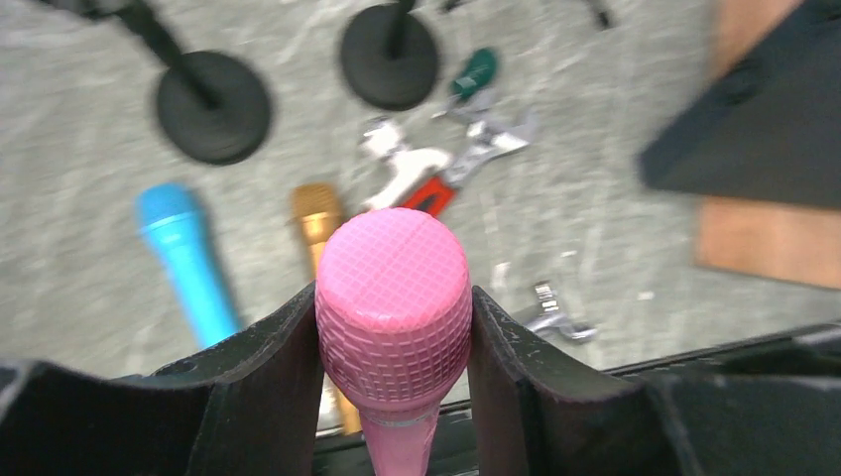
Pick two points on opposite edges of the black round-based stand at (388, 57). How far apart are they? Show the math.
True size ≈ 10.1 cm
Edge pixels: (352, 89), (425, 27)
Apparent size = √((425 − 352)² + (89 − 27)²) = 96 px
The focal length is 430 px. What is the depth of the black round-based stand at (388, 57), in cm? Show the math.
Distance = focal length × true size ÷ apparent size = 430 × 10.1 ÷ 96 = 45.2 cm
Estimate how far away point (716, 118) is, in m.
0.374
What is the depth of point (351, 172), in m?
0.433
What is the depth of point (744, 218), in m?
0.500
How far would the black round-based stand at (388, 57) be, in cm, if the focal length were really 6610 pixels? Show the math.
Distance = focal length × true size ÷ apparent size = 6610 × 10.1 ÷ 96 = 695.4 cm
